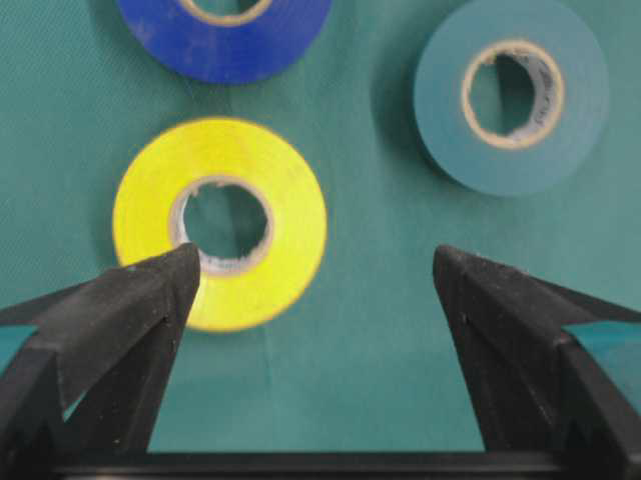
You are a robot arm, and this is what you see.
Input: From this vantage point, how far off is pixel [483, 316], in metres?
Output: Looks like 0.132 metres.
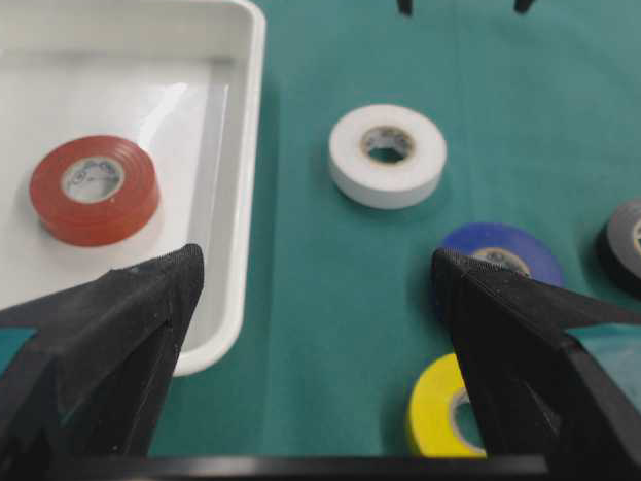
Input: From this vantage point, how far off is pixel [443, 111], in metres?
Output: Looks like 0.471 metres.
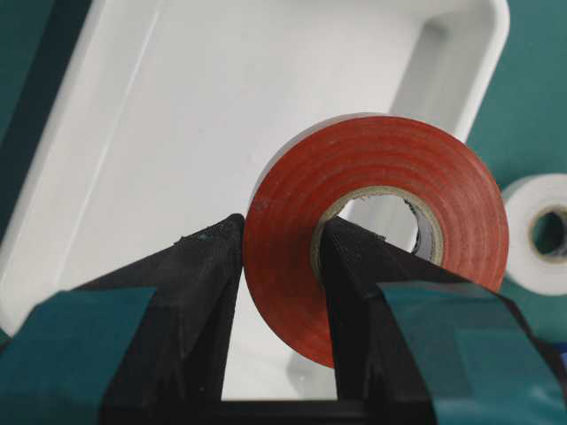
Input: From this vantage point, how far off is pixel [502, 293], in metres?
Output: Looks like 0.373 metres.
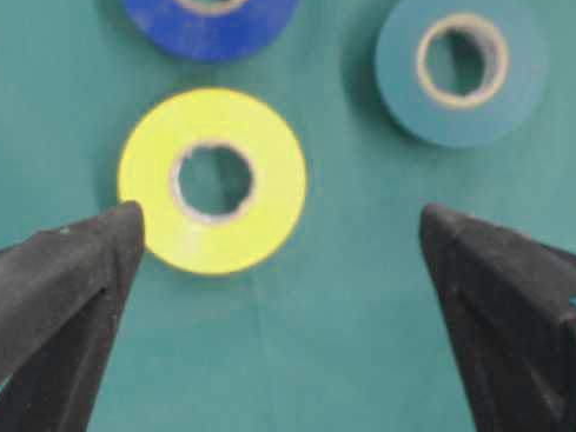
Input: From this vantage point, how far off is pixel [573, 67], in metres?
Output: Looks like 0.327 metres.
